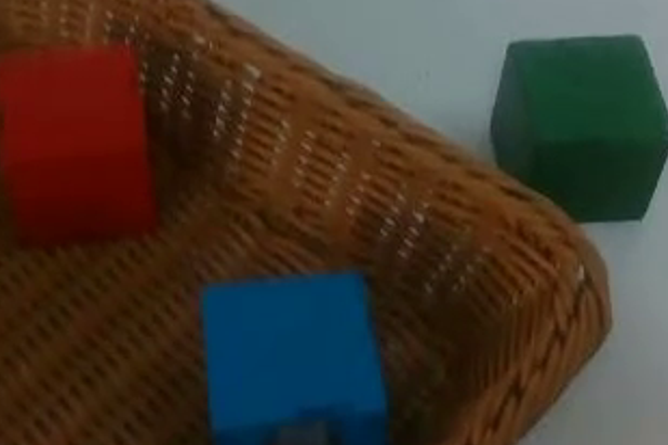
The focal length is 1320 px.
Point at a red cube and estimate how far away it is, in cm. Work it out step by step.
Pixel: (74, 145)
Endpoints: (65, 48), (82, 239)
Apparent size = sqrt((82 - 65)^2 + (239 - 48)^2) = 192 px
True size: about 6.8 cm
Depth = focal length * true size / apparent size = 1320 * 6.8 / 192 = 46.8 cm
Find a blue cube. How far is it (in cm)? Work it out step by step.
Pixel: (290, 351)
Endpoints: (208, 396), (383, 381)
Apparent size = sqrt((383 - 208)^2 + (396 - 381)^2) = 176 px
True size: about 5.0 cm
Depth = focal length * true size / apparent size = 1320 * 5.0 / 176 = 37.5 cm
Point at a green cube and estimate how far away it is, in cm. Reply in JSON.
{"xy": [580, 117], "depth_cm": 46.0}
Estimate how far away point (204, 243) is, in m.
0.48
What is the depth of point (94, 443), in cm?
42.6
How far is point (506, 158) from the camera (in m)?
0.49
